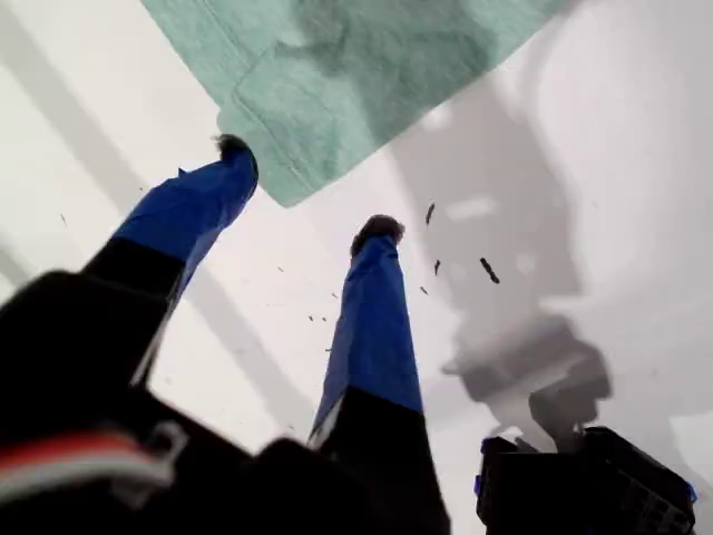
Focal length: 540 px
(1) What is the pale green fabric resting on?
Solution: The pale green fabric is on the white surface.
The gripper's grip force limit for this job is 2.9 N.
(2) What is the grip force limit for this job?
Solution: The grip force limit is 2.9 N.
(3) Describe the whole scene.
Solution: A gripper with two blue-wrapped fingers reaches over a white surface towards a pale green piece of fabric. Small dark marks or bits are scattered on the surface, and shadows fall across it. Another black device shows at the bottom right.
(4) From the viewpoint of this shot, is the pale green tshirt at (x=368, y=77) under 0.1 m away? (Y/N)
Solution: N
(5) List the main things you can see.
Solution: Green cloth, white surface, blue-wrapped gripper fingers, black device, dark marks
